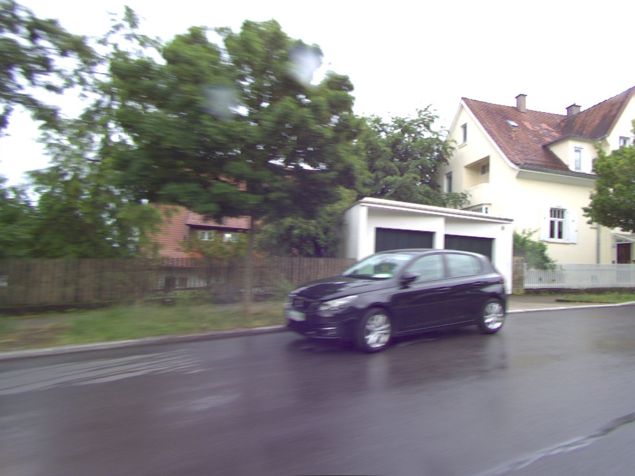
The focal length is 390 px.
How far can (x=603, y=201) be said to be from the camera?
13.5m

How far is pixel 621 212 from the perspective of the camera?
13386mm

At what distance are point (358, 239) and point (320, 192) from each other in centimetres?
505

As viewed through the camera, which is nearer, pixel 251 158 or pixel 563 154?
pixel 251 158

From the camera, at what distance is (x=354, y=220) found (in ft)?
43.4

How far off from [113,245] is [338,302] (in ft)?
35.3

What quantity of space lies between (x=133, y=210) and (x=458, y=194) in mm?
16745

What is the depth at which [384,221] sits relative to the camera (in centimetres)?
1378

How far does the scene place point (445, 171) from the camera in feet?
84.0

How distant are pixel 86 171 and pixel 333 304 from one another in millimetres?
9368

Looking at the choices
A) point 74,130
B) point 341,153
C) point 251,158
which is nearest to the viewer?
point 341,153

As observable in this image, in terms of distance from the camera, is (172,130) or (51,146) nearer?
(172,130)

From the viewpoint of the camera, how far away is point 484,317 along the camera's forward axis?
6847 mm

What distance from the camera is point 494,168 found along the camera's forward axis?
20327mm

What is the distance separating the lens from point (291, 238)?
13.3 m

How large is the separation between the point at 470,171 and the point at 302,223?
15.0 meters

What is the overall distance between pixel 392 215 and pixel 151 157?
28.8 feet

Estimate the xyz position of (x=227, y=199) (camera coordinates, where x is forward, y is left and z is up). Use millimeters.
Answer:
(7004, 1584, 648)

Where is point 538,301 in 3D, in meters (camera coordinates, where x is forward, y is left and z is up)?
(11.17, -6.53, -1.80)

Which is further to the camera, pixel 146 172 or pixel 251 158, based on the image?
pixel 251 158

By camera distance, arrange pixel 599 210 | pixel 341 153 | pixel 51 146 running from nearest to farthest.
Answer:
1. pixel 341 153
2. pixel 51 146
3. pixel 599 210

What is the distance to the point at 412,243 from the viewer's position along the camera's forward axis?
1413 cm

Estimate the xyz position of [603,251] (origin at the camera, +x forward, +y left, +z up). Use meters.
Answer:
(18.70, -14.30, -0.66)
